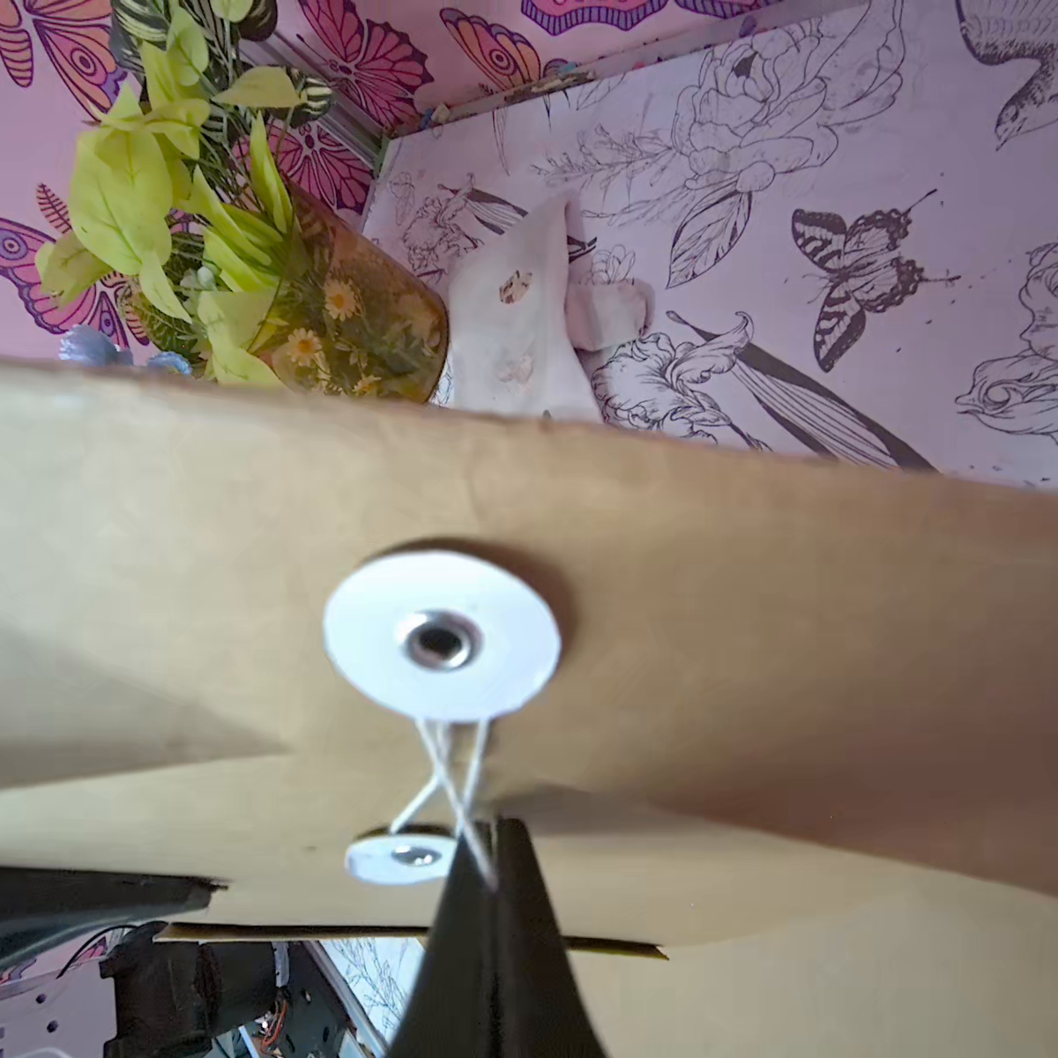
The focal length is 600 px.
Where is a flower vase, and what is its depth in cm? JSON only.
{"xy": [350, 336], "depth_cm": 47.3}
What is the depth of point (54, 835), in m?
0.10
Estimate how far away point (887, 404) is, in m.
0.30
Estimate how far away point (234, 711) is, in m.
0.07
